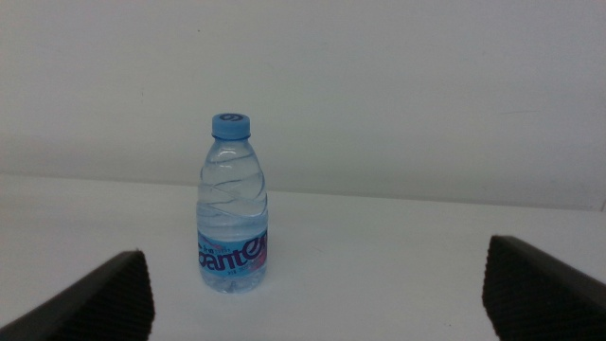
**Question:** How far apart sideways are the gripper tips and the bottle, and in what direction?
(A) 2.6 inches left
(B) 2.6 inches right
**Answer:** A

**Question:** Looking down the gripper's axis, how far ahead of the tips is the bottle?
(A) 9.1 inches
(B) 4.4 inches
**Answer:** A

